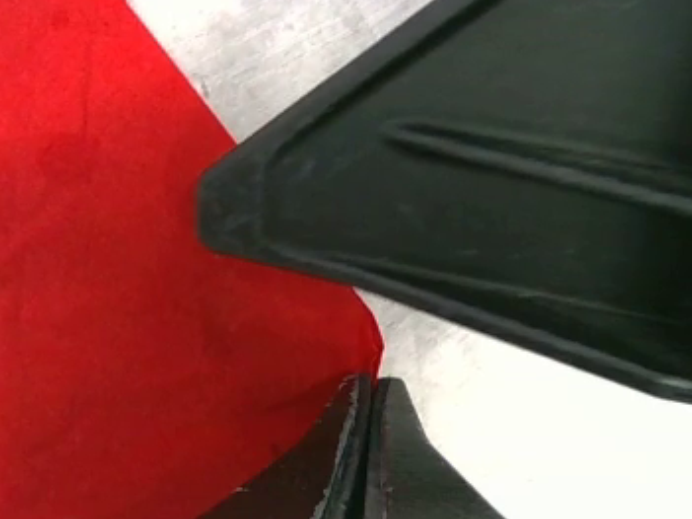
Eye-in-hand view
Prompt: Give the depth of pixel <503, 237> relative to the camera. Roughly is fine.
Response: 109 mm

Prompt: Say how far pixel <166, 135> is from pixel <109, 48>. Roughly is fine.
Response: 19 mm

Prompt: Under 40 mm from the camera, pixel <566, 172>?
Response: no

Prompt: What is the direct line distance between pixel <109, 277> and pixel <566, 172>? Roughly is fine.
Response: 89 mm

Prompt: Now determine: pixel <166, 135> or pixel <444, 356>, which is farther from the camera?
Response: pixel <444, 356>

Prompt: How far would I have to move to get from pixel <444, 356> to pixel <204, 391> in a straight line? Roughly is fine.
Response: 64 mm

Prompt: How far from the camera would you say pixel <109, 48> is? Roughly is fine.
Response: 150 mm

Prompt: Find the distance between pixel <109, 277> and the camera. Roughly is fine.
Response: 149 mm

